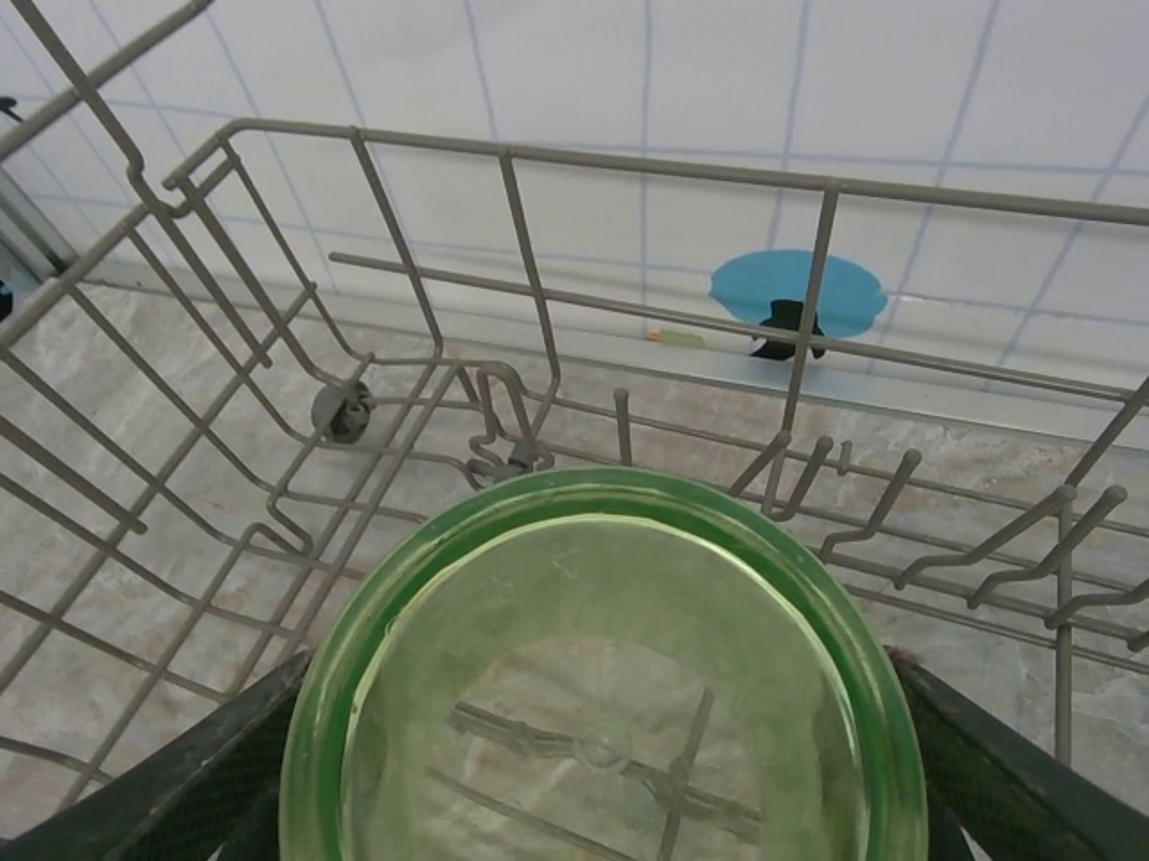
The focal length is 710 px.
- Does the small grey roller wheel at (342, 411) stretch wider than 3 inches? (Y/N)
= N
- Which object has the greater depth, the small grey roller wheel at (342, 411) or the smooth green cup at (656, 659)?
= small grey roller wheel
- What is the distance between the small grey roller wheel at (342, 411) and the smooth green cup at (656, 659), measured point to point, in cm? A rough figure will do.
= 30
